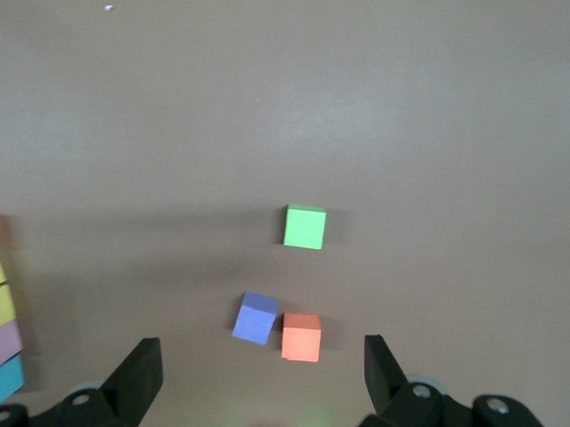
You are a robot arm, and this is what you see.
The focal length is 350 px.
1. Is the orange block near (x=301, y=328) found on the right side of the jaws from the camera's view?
Yes.
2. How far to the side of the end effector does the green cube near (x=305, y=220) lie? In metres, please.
0.044 meters right.
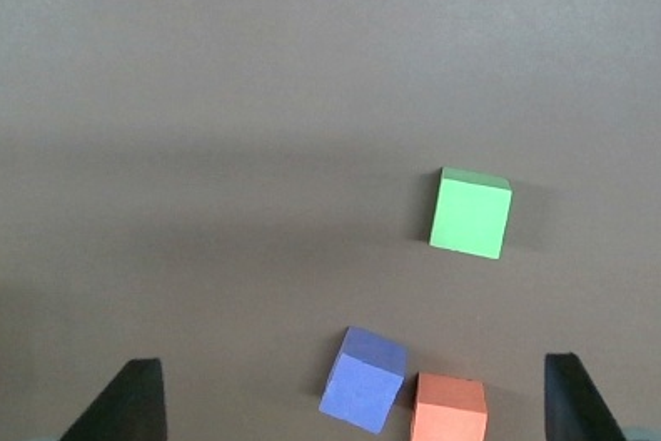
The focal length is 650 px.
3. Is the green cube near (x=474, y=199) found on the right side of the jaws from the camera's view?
Yes.
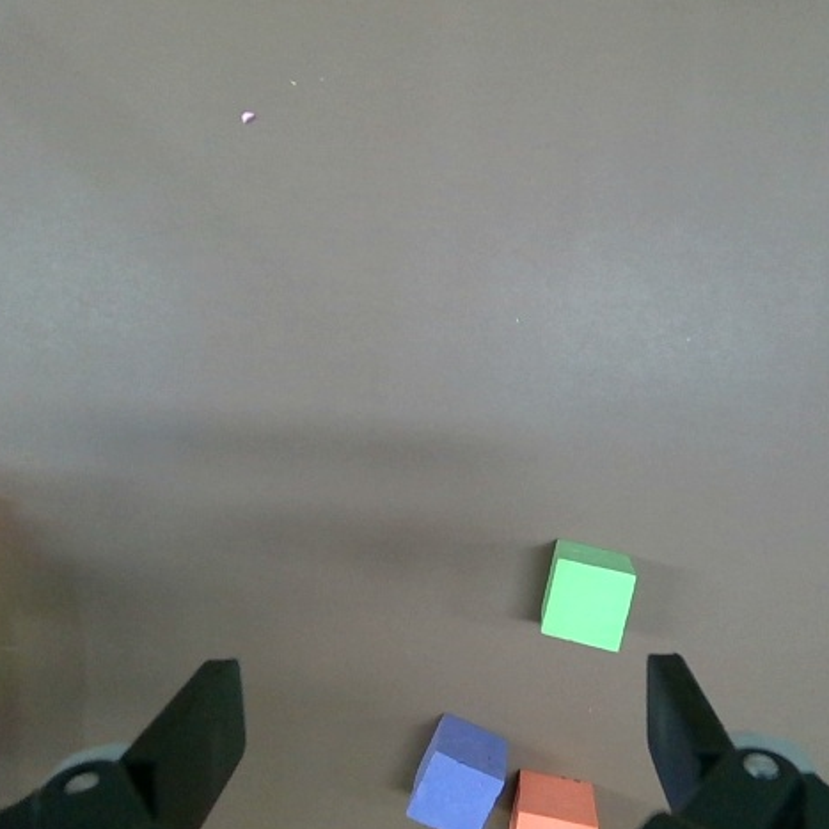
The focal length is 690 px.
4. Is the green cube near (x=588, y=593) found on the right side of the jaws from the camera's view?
Yes.
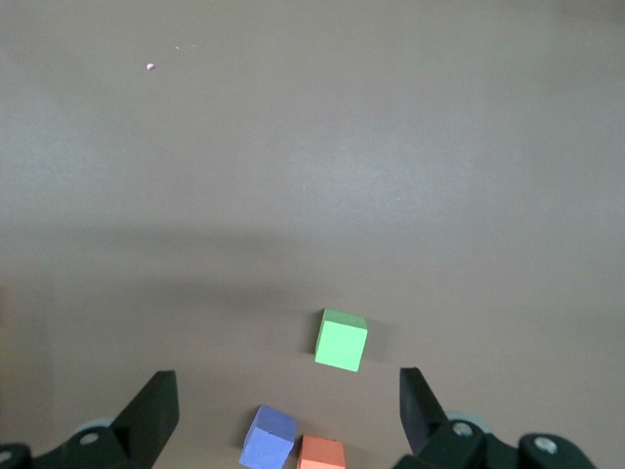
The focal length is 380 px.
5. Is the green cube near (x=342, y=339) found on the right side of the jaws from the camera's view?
Yes.
